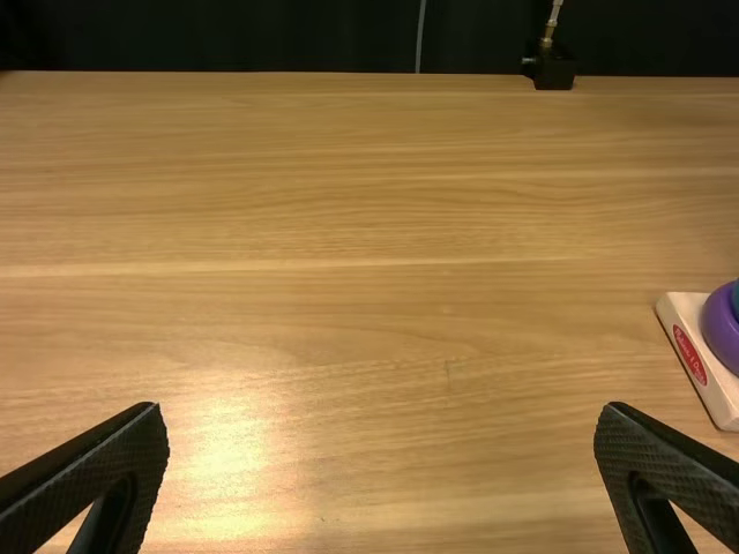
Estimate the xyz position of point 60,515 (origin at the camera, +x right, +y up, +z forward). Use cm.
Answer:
(-3.9, -3.0, 5.6)

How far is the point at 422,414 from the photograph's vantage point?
0.749 ft

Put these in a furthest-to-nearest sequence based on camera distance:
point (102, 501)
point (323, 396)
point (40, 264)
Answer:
point (40, 264), point (323, 396), point (102, 501)

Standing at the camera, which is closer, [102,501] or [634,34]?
[102,501]

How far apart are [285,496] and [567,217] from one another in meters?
0.287

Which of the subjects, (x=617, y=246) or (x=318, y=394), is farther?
(x=617, y=246)

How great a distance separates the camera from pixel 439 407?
0.759 ft

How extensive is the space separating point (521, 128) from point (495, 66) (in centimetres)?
16.1

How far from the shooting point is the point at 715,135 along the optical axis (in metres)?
0.474

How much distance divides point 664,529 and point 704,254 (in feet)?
1.109

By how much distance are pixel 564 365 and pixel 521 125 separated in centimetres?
30.6

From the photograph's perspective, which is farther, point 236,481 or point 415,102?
point 415,102

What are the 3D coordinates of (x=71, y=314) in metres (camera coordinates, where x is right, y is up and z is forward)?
(-0.181, -0.024, 0.267)

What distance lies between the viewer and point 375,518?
19.2cm

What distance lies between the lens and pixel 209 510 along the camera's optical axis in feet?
0.628

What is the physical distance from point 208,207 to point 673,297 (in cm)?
32.6

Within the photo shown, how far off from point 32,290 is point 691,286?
1.409 feet

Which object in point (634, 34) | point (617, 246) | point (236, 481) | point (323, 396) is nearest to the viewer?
point (236, 481)

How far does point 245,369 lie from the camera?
9.61 inches

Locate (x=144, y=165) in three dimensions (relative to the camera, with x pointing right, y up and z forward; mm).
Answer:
(-198, 95, 389)

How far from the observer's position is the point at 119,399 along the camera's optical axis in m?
0.228

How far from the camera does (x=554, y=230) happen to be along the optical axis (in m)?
0.344

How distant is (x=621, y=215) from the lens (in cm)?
36.2
